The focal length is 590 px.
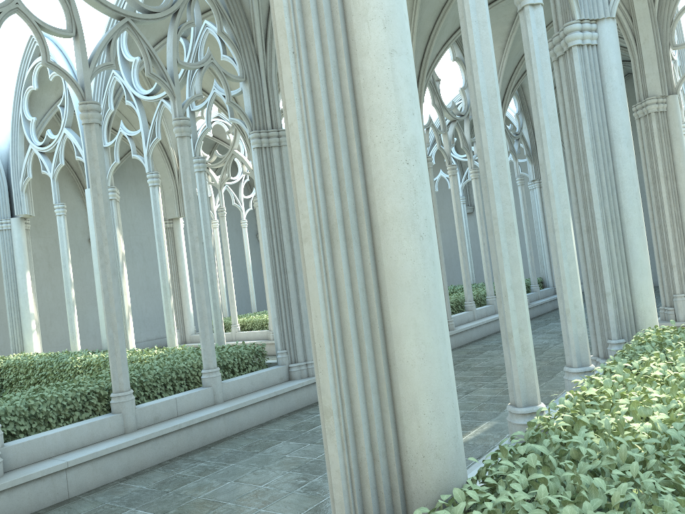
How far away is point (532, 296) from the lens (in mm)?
17184

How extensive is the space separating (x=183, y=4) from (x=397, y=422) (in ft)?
24.2

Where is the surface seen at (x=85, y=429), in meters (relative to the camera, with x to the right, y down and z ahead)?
(-2.66, 1.79, 6.16)

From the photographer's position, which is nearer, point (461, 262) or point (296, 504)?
point (296, 504)

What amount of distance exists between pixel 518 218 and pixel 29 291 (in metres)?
18.1

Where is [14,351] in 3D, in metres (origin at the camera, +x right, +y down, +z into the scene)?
(-7.61, 2.20, 13.76)

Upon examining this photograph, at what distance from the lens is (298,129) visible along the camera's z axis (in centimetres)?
230

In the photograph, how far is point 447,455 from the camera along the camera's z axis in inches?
90.6

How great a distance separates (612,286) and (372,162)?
4523 mm

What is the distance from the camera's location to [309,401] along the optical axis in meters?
8.52

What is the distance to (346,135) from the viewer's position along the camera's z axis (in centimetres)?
238

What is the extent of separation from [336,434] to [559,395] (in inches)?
227

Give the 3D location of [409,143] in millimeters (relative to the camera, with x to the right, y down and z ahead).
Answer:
(266, -448, 2345)

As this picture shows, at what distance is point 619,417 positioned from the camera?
297cm

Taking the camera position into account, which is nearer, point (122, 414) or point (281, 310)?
point (122, 414)

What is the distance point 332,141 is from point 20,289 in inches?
541

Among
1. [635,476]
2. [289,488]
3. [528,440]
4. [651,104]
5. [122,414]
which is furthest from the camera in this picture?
[651,104]

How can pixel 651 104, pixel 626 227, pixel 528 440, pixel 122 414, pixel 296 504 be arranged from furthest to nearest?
pixel 651 104
pixel 122 414
pixel 626 227
pixel 296 504
pixel 528 440

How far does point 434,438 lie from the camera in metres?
2.29

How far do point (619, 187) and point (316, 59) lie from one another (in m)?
4.75

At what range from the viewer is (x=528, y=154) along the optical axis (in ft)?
61.5

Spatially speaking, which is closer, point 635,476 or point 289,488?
point 635,476

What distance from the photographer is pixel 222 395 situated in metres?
7.61
